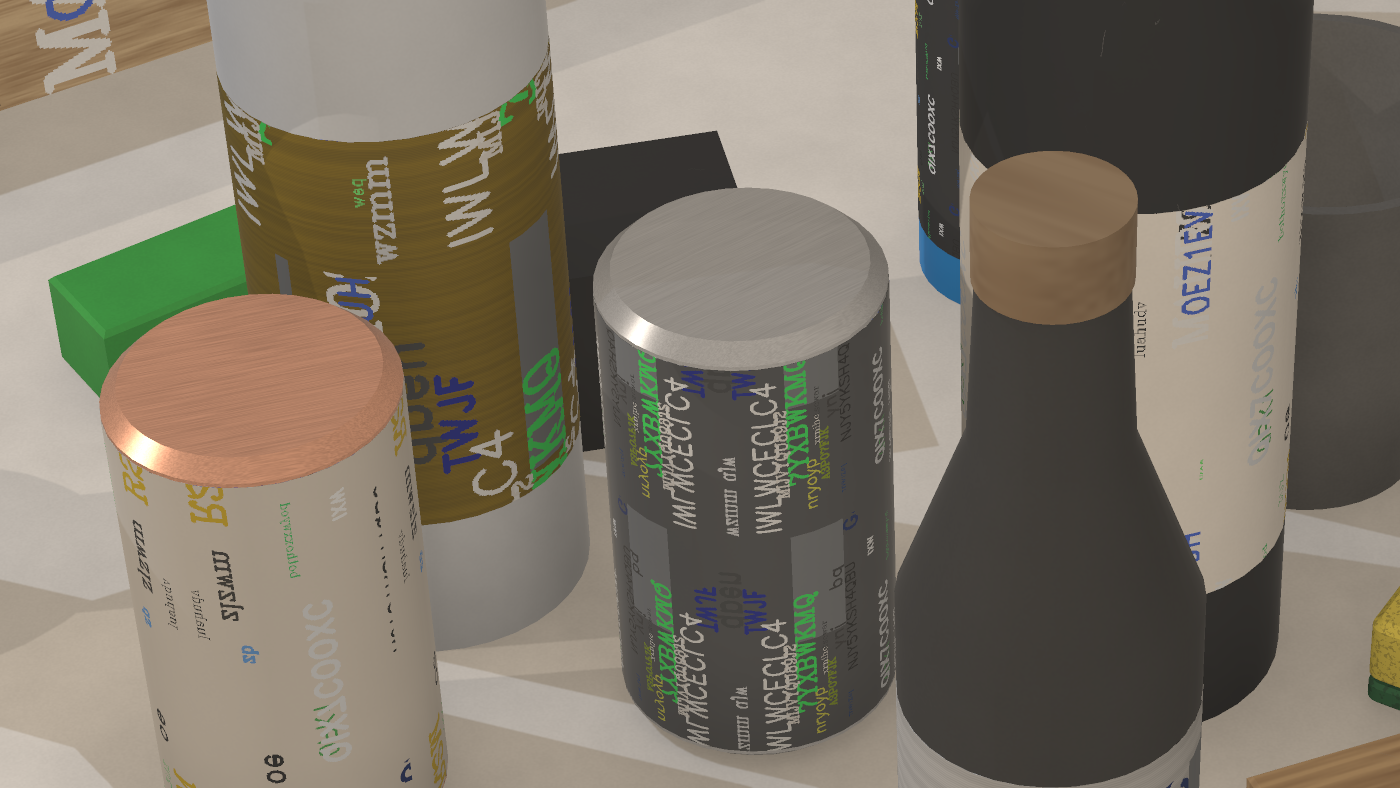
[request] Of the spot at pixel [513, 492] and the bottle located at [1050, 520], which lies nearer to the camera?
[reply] Going with the bottle located at [1050, 520].
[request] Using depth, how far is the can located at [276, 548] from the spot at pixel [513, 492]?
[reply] Just about 11.2 centimetres.
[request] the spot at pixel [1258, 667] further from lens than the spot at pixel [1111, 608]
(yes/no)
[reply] yes
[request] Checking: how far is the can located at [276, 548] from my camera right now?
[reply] The camera is 85.8 centimetres from the can located at [276, 548].
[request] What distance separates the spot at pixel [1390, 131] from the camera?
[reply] Estimated at 100.8 centimetres.
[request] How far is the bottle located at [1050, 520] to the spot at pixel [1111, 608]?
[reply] Roughly 2.2 centimetres in a straight line.
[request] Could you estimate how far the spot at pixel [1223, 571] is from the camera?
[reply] Depth: 92.1 centimetres.
